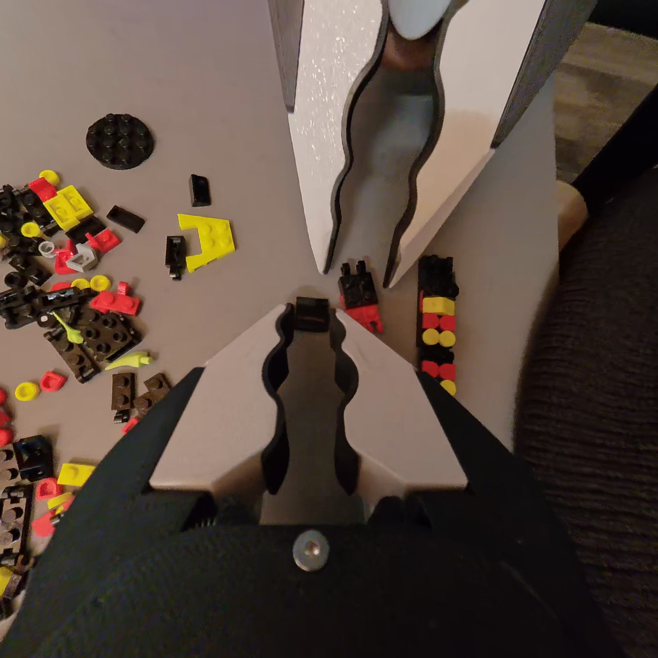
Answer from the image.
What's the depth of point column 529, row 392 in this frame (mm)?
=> 150 mm.
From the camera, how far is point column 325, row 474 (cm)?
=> 13.7 cm.
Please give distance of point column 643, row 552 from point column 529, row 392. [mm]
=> 65 mm.
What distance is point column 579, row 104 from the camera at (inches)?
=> 49.6 in.
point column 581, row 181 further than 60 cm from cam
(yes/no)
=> No.
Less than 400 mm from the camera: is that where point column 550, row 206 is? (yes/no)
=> Yes.
